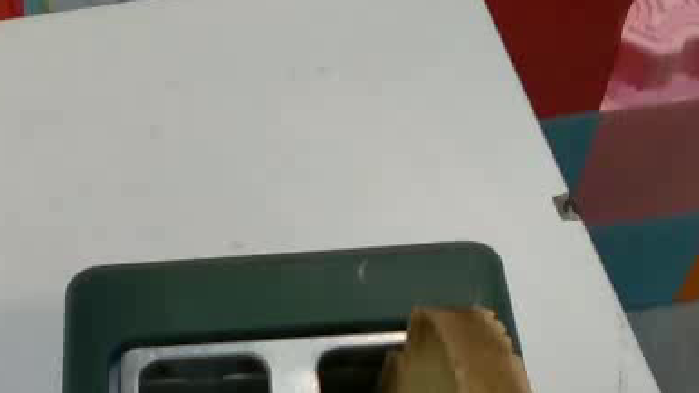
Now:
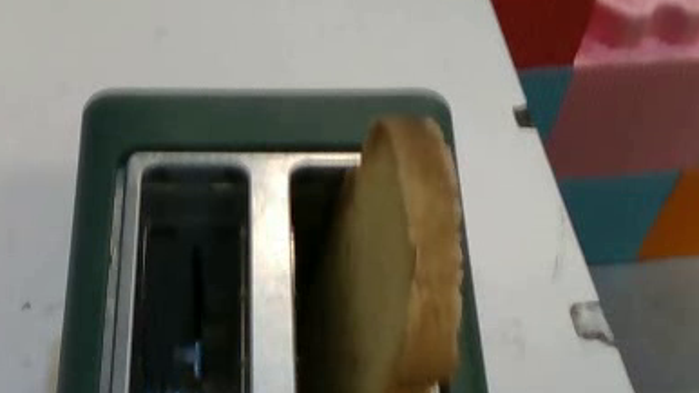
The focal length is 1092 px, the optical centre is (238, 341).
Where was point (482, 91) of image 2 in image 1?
[516, 179]
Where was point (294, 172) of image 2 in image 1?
[321, 358]
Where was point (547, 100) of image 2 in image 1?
[574, 146]
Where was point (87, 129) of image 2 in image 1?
[73, 312]
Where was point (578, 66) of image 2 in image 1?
[605, 111]
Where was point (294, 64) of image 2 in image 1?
[305, 162]
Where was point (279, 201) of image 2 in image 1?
out of view
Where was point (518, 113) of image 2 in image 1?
[559, 201]
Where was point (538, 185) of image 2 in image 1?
[591, 286]
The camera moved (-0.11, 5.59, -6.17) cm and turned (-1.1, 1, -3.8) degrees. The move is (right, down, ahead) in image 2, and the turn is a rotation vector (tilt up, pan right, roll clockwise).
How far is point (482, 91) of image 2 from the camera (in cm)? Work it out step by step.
In image 1: (516, 179)
Lens distortion: small
Corrected for the turn = (516, 179) rotated by (1.1, -1, 3.8) degrees = (507, 176)
Parallax in y = 176 - 91 = 85 px
Pixels from centre = 176 - 341 = -165 px
Depth = (focal length × move down - pixels from centre × move ahead) / parallax = (1092 × 5.59 - (-165) × (-6.17)) / 85 = (6104.28 - 1018.05) / 85 = 5086.23 / 85 = 59.8 cm
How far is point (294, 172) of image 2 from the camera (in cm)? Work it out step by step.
In image 1: (321, 358)
Lens distortion: small
Corrected for the turn = (321, 358) rotated by (1.1, -1, 3.8) degrees = (301, 342)
Parallax in y = 342 - 172 = 170 px
Pixels from centre = 342 - 341 = 1 px
Depth = (focal length × move down - pixels from centre × move ahead) / parallax = (1092 × 5.59 - 1 × (-6.17)) / 170 = (6104.28 - (-6.17)) / 170 = 6110.45 / 170 = 35.9 cm
